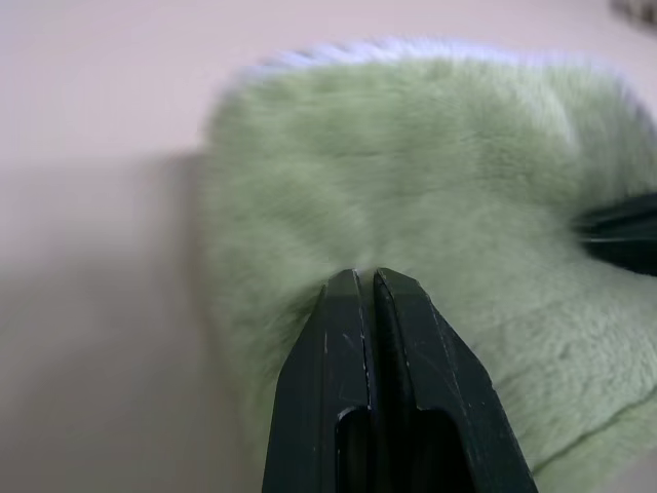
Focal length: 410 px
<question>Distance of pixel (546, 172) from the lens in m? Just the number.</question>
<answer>0.124</answer>
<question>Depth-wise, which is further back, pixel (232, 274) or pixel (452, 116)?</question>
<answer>pixel (452, 116)</answer>
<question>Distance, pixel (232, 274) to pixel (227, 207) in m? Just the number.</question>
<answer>0.016</answer>
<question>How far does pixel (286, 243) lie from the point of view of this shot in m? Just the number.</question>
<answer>0.095</answer>
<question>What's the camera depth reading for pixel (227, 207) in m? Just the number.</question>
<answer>0.095</answer>
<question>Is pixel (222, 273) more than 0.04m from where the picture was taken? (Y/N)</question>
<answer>Y</answer>
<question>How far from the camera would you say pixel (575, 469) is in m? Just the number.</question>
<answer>0.080</answer>
